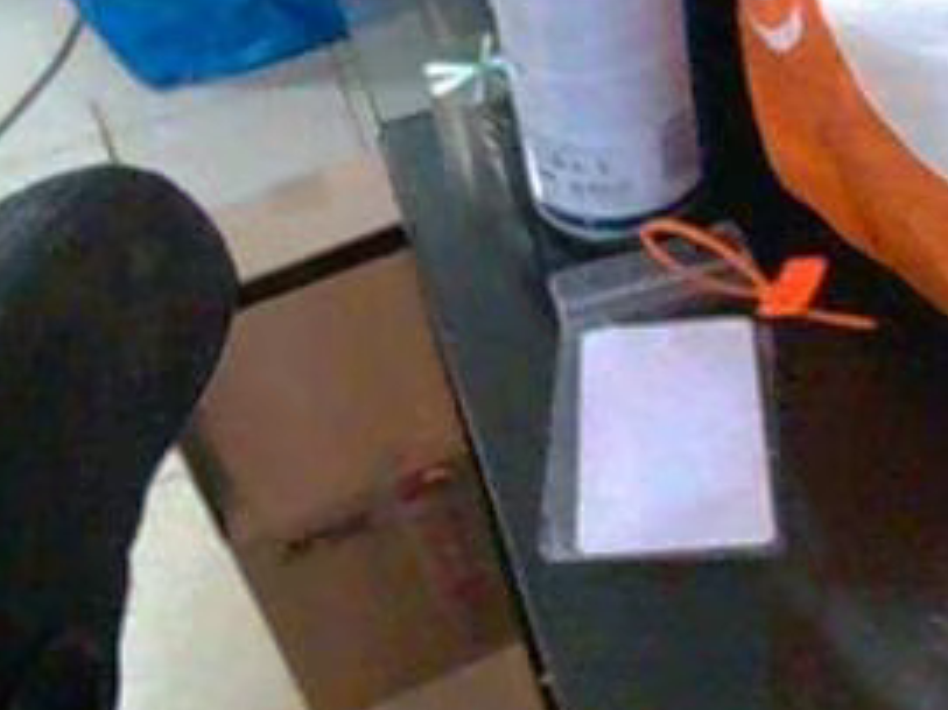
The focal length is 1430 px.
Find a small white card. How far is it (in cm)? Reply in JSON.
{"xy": [673, 424], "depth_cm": 38.8}
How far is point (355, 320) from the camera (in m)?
0.904
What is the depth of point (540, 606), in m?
0.358
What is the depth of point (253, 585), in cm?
86.1
